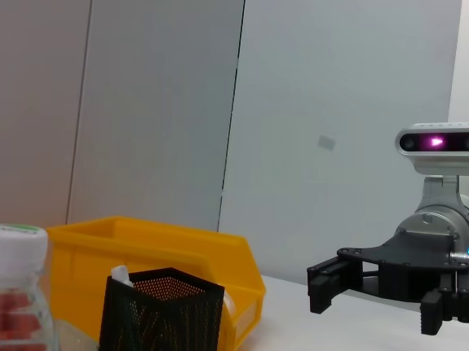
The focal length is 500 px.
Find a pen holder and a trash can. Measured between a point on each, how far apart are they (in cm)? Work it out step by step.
Pen holder: pixel (163, 309), depth ≈ 37.1 cm
Trash can: pixel (147, 248), depth ≈ 50.0 cm
Difference across the image ≈ 4.6 cm
Depth difference = 50.0 - 37.1 = 12.9 cm
Straight-line distance = sqrt(difference across the image^2 + depth difference^2) = sqrt(4.6^2 + 12.9^2) = 13.7 cm
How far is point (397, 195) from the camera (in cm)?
87.7
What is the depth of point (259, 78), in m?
0.97
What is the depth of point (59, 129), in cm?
59.4
